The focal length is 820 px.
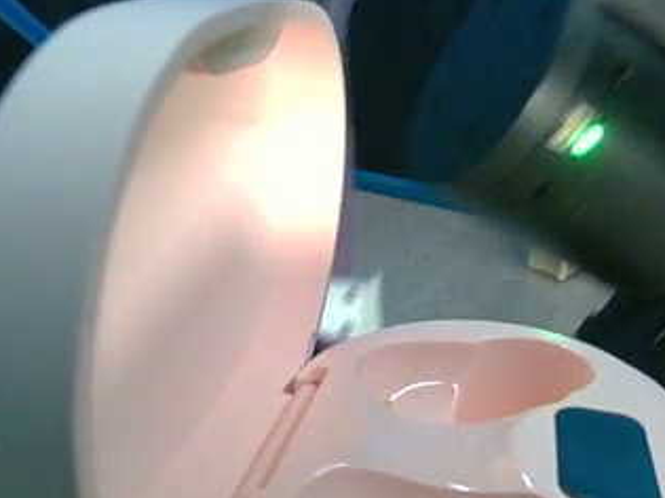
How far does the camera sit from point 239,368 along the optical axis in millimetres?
82

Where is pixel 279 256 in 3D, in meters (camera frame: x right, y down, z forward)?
(-0.005, 0.001, 0.090)

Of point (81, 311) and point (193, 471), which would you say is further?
point (193, 471)

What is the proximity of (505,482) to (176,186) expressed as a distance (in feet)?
0.120

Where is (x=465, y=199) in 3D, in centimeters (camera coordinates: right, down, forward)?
(2.7, -1.0, 16.3)

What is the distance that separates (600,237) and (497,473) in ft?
0.347

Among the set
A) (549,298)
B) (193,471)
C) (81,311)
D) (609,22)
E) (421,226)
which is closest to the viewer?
(81,311)

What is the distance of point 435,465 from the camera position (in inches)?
2.65

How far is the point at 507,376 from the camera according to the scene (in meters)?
0.083

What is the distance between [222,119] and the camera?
7.6 centimetres

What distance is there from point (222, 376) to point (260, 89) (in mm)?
27

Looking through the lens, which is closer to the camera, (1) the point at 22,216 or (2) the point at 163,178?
(1) the point at 22,216

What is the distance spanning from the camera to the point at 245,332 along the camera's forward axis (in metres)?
0.084

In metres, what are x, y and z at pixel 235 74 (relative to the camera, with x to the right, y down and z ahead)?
(-0.008, -0.015, 0.074)

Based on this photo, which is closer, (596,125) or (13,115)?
(13,115)

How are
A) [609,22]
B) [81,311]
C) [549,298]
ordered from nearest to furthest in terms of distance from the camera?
[81,311] → [609,22] → [549,298]

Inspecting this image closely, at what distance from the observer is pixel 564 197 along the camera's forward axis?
0.510ft

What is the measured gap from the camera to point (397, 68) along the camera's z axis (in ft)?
2.829

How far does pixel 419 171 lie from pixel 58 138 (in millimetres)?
137

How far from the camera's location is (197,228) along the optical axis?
2.97 inches

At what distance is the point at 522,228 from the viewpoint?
0.165 m

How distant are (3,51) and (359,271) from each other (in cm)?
30.7

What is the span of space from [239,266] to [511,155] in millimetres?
82
